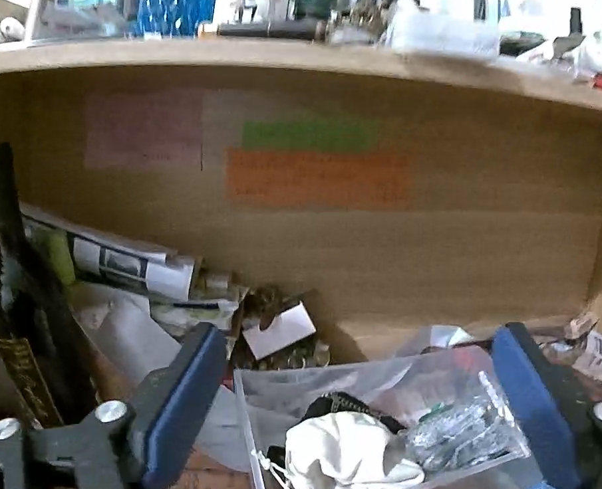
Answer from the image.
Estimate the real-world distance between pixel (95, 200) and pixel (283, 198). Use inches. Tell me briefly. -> The vector from pixel (95, 200) to pixel (283, 198) has a length of 8.9 in.
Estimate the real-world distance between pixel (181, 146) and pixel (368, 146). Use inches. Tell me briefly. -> The vector from pixel (181, 146) to pixel (368, 146) has a length of 8.3 in.
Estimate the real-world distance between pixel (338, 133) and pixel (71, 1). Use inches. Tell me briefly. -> The vector from pixel (338, 133) to pixel (71, 1) has a length of 12.2 in.
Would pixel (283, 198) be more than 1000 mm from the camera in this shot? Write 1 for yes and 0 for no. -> 0
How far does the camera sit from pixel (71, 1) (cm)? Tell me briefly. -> In camera coordinates, pixel (71, 1) has a depth of 26.0 cm.
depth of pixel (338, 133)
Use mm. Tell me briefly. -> The z-distance from the camera to pixel (338, 133) is 439 mm.
